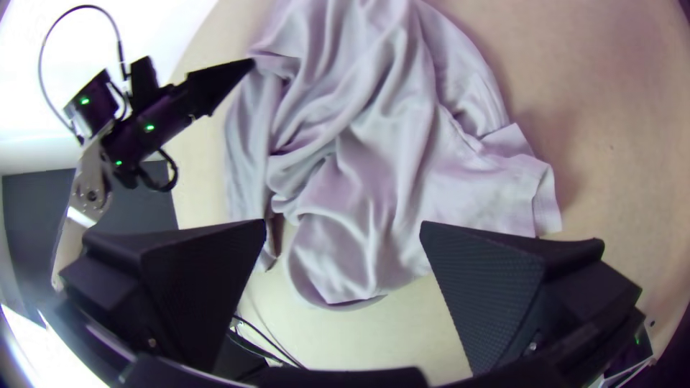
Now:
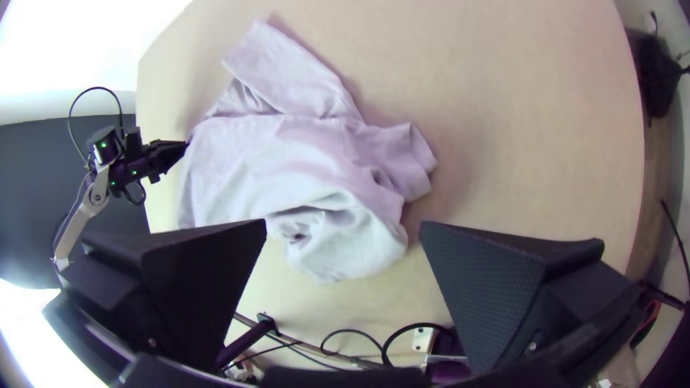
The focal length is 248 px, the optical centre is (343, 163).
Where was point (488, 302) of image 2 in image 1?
on the gripper
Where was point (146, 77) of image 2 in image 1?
hidden
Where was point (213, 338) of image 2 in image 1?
on the gripper
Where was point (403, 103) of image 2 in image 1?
[532, 26]
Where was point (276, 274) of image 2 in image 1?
[366, 326]
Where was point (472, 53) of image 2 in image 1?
out of view
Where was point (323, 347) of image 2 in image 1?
out of view
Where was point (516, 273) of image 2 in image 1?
on the gripper
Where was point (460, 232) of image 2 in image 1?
on the gripper
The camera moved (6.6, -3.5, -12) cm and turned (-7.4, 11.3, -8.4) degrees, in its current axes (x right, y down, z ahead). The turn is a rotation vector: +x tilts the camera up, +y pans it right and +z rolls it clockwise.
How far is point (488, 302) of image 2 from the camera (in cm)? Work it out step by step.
In image 1: it moves with the camera, so can't triangulate
Estimated depth: about 5.5 cm
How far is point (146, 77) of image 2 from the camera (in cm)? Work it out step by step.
In image 1: hidden, so can't triangulate
Estimated depth: about 57.3 cm
